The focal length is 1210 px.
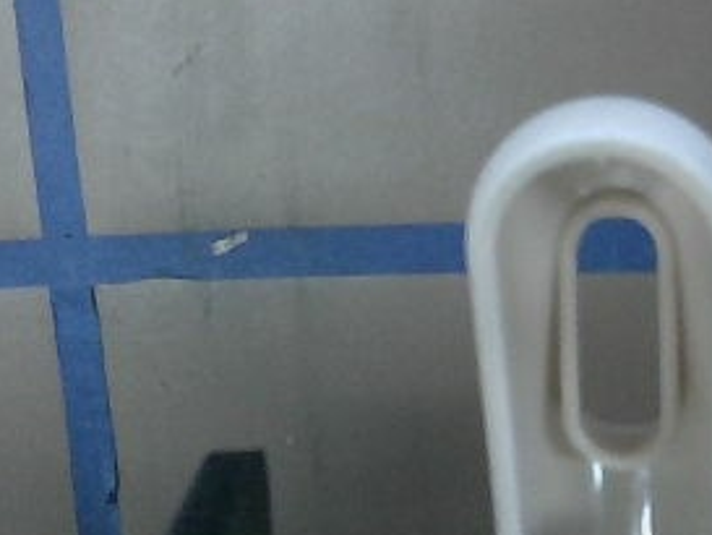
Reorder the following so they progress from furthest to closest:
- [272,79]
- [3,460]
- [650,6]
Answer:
[3,460]
[272,79]
[650,6]

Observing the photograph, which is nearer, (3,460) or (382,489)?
(382,489)

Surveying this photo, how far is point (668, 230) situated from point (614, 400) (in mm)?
39

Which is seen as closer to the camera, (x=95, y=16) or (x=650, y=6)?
(x=650, y=6)

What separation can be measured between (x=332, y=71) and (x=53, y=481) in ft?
0.339

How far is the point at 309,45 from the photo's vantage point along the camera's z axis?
0.757 feet

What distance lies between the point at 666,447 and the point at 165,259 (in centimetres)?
10.4

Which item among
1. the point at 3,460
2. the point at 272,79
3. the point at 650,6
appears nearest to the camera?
the point at 650,6

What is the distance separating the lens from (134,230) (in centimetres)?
24.6

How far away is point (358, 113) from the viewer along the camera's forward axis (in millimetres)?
230

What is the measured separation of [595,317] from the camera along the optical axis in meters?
0.221

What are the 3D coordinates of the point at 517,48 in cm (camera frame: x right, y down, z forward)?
(3.0, -4.0, 21.9)

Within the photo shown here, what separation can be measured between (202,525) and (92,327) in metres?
0.126

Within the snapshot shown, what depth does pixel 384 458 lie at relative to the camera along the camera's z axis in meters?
0.237

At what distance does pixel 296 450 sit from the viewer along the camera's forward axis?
0.794 ft

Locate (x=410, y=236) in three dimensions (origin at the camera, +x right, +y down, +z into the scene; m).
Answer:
(0.010, -0.006, 0.230)

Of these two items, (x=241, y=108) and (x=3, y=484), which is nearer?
(x=241, y=108)

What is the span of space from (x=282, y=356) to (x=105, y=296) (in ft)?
0.127

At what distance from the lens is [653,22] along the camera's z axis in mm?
212

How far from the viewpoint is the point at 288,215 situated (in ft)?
0.776

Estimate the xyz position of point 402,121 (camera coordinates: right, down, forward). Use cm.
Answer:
(0.9, -2.8, 22.7)

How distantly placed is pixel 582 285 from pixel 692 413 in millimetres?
30

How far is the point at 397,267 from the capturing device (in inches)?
9.11
